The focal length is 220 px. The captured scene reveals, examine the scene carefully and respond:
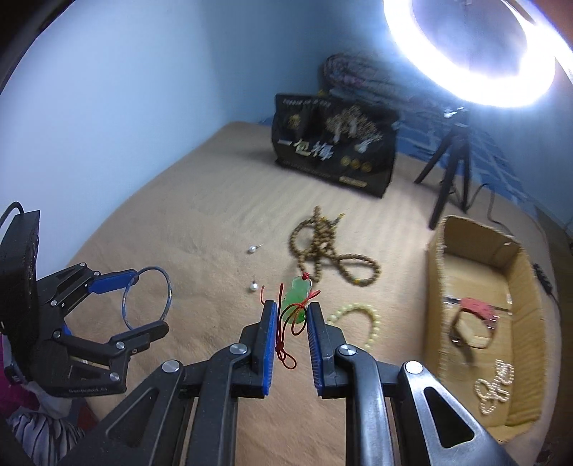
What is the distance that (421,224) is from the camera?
310 mm

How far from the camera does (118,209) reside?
404mm

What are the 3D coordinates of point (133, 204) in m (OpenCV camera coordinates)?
(-0.351, -0.103, 0.404)

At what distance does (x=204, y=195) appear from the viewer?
0.390m

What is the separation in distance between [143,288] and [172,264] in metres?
0.060

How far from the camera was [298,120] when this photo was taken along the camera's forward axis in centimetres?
35.7

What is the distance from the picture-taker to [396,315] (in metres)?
0.220

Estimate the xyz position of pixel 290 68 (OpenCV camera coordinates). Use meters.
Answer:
(0.012, -0.756, 0.694)

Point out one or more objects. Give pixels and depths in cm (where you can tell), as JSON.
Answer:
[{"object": "loose bead strings", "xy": [324, 251]}, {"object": "cardboard box", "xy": [435, 286], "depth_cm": 19.8}, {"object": "green pendant", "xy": [295, 297], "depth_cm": 12.9}]

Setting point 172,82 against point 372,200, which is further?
point 172,82

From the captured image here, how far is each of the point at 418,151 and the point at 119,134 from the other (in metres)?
0.776

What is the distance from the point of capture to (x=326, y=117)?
326 mm

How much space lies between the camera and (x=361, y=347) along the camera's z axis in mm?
202

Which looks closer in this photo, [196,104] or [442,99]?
[196,104]

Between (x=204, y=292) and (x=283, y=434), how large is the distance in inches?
7.49

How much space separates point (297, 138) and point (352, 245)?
0.231 metres

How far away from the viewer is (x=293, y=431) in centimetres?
15.5

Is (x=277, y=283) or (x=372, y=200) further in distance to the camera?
(x=372, y=200)
